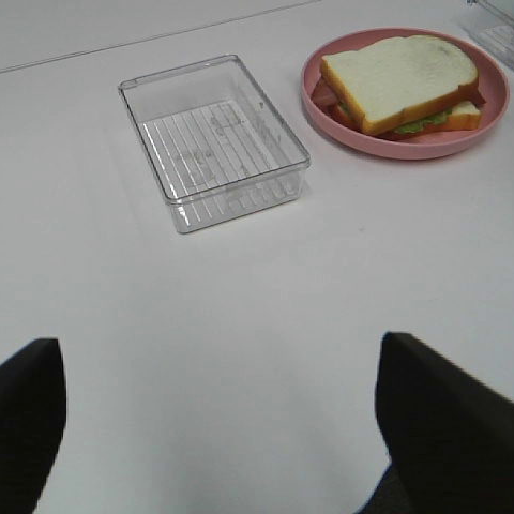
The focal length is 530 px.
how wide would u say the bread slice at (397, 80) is 13.9 centimeters.
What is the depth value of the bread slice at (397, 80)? 52.6 centimeters.
